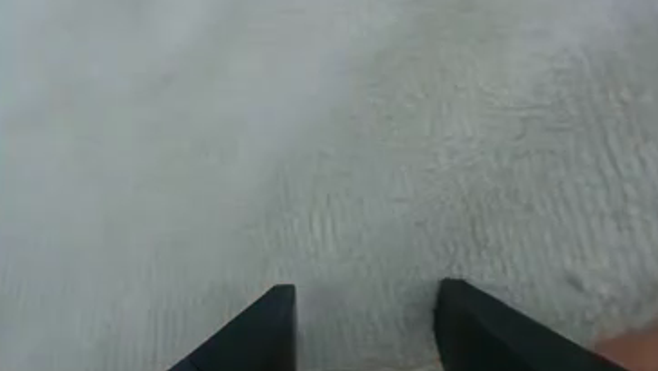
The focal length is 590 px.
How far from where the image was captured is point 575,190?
10.3cm

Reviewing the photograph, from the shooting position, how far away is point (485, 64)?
114 millimetres

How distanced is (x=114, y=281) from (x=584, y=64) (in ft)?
0.355

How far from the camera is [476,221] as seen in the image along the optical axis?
10.8 cm

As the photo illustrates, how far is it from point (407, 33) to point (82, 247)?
0.090 m

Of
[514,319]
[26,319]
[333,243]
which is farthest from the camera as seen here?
[26,319]

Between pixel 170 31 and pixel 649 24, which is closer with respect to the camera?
pixel 649 24

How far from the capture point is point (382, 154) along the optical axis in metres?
0.118

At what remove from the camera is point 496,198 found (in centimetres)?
10.8

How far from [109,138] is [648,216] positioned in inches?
4.61

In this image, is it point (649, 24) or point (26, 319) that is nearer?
point (649, 24)

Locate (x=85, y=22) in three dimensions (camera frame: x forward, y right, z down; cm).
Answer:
(15.3, -6.4, -4.3)

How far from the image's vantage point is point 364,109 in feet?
0.398

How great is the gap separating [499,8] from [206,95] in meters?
0.066

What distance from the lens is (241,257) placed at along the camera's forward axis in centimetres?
12.3

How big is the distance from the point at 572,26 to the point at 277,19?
0.202ft

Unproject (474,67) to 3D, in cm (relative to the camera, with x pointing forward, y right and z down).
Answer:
(11.5, 2.8, -2.3)

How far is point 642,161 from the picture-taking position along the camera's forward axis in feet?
0.330

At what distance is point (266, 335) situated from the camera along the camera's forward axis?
0.264 feet

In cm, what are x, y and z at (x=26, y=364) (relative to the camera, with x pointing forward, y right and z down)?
(13.7, -7.3, 4.3)

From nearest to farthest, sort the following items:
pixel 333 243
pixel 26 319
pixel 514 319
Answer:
pixel 514 319
pixel 333 243
pixel 26 319

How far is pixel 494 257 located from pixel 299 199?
0.133ft

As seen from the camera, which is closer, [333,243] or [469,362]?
[469,362]
